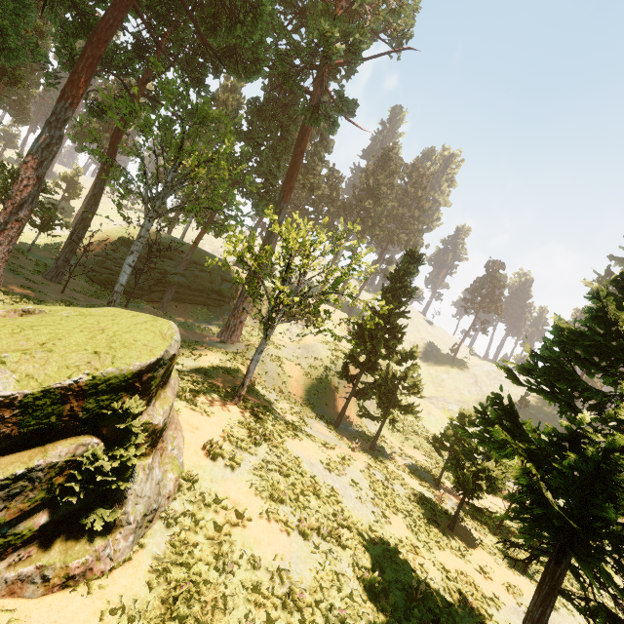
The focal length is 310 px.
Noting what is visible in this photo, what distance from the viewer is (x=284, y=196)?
2778 cm

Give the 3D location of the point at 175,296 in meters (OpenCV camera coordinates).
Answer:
(-15.56, -1.72, 35.44)

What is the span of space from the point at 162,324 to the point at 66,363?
2844 mm

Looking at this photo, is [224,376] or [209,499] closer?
[209,499]

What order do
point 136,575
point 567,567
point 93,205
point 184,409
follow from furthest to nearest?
point 93,205, point 184,409, point 567,567, point 136,575

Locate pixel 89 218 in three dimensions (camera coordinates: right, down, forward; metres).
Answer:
(-17.75, -7.42, 24.86)

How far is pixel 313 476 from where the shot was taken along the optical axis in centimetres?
1333

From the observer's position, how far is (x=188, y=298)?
1425 inches

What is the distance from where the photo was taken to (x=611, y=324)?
8.08 metres

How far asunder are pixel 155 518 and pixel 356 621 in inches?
241

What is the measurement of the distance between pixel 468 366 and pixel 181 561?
71.7 metres

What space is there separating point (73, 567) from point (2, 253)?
17.1m

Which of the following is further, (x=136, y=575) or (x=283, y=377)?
(x=283, y=377)

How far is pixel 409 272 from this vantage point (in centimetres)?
2602

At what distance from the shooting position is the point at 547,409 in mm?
55781

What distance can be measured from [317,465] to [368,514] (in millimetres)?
2916

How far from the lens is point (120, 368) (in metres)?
6.22

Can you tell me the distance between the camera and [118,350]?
640cm

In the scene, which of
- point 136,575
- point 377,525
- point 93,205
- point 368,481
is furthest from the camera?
point 93,205

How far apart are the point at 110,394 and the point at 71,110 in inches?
723

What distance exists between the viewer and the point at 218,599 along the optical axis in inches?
291

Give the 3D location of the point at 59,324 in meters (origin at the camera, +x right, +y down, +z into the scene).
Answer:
(-5.42, 0.26, 6.71)

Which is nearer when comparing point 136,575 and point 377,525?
point 136,575
